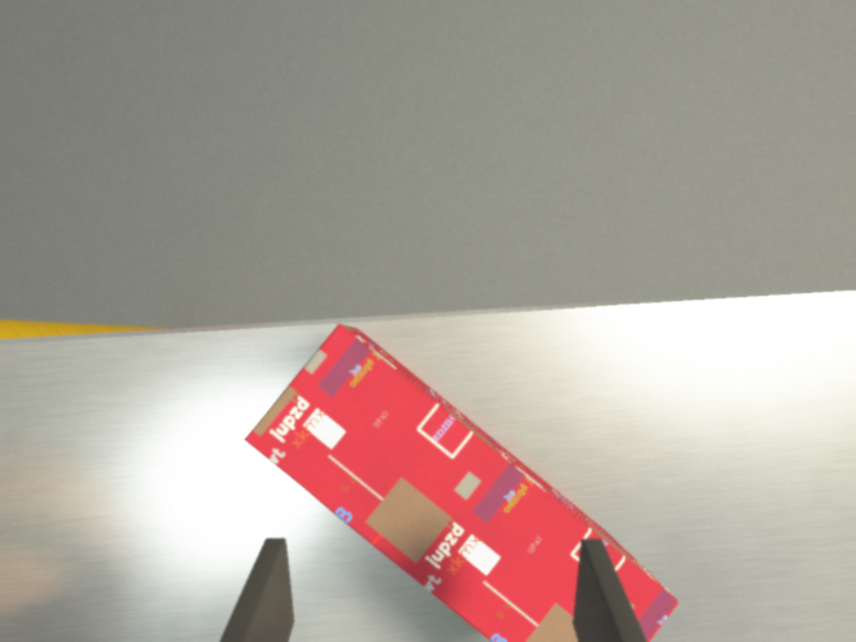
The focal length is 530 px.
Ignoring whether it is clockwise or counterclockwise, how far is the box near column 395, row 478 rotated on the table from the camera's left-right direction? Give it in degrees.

~39°

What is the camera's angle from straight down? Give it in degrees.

~3°

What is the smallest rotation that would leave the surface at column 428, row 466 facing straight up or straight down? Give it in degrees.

~0°

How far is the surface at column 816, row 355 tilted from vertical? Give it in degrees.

~90°

